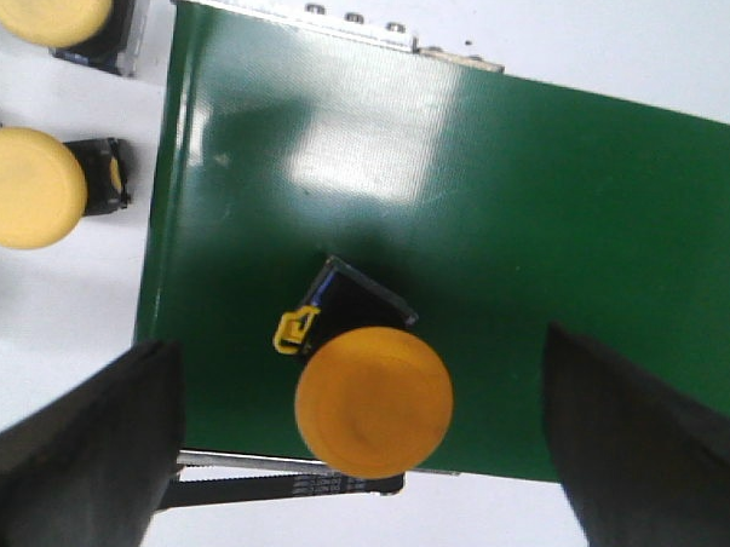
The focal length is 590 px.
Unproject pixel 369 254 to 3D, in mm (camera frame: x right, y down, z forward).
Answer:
(2, -7, 211)

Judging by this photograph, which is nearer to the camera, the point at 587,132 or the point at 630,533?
the point at 630,533

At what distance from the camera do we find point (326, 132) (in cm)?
19.9

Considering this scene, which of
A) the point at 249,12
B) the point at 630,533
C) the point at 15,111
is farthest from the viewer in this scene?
the point at 15,111

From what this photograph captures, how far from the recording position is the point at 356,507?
31.3 centimetres

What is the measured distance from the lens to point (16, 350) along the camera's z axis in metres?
0.264

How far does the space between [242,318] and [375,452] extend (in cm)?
8.1

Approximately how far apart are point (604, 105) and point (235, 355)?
0.159 meters

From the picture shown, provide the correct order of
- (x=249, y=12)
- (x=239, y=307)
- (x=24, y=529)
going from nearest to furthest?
(x=24, y=529), (x=249, y=12), (x=239, y=307)

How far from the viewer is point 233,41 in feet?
0.615

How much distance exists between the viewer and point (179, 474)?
0.299 meters

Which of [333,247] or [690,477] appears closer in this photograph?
[690,477]

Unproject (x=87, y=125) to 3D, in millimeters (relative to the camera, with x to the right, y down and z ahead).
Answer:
(-116, -62, 247)

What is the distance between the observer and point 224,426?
0.216 m

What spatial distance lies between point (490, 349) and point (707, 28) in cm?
19.5

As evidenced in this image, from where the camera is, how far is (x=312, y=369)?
0.148 metres

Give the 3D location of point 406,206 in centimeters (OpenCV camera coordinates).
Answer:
(1.5, -2.4, 20.9)

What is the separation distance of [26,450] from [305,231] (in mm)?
141

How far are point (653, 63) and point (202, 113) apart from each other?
21.6 centimetres

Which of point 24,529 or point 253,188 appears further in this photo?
point 253,188

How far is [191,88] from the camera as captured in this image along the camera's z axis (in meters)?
0.190

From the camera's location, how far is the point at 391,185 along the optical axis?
20.7cm

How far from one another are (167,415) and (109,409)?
0.021 metres
